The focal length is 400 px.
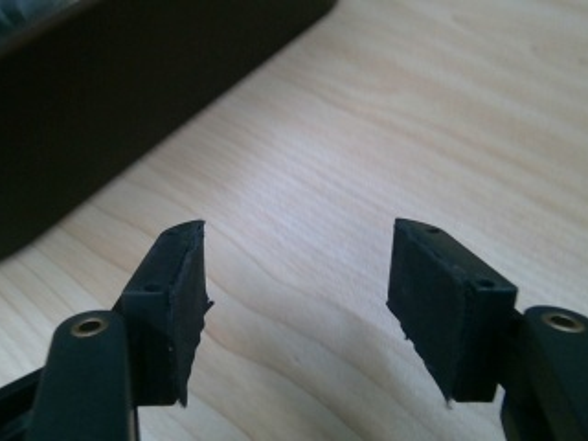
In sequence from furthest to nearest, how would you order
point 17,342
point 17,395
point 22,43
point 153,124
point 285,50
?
point 285,50 > point 153,124 > point 17,342 > point 22,43 > point 17,395

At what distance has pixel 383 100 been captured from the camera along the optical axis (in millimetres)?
173

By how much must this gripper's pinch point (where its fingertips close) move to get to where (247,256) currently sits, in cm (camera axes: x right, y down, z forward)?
(-1.6, 0.6, 2.3)

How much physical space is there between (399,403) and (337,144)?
95 millimetres

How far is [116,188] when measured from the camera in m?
0.15

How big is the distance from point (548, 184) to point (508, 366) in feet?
0.34

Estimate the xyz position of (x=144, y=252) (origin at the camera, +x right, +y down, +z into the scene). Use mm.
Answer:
(-53, 11, 137)

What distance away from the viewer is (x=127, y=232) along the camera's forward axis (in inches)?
5.58

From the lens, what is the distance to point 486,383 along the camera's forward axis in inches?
2.89

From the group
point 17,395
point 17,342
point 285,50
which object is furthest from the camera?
point 285,50

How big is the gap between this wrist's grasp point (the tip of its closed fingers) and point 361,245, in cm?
3.4

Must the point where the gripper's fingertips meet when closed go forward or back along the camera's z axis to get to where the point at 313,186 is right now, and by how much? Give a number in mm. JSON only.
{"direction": "forward", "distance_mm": 38}

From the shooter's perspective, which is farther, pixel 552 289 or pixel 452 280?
pixel 552 289

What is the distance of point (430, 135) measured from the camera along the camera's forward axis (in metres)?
0.16

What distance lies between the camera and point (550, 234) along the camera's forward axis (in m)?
0.14

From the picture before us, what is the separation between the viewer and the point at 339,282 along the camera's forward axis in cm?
13.1

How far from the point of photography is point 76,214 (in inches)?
5.74

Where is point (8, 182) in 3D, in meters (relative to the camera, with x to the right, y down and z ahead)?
(-0.089, -0.012, 0.118)

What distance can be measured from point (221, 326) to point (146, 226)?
0.05 metres

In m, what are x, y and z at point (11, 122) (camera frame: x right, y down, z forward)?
(-0.081, -0.028, 0.108)

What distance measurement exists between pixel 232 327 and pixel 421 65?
5.58 inches

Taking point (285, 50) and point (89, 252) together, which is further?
point (285, 50)

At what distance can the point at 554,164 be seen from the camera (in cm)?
15.4

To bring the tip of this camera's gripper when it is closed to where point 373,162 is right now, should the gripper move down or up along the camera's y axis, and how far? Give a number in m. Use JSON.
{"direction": "up", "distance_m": 0.029}

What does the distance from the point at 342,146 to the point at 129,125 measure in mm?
82

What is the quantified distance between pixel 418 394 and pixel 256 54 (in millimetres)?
147

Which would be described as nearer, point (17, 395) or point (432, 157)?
point (17, 395)
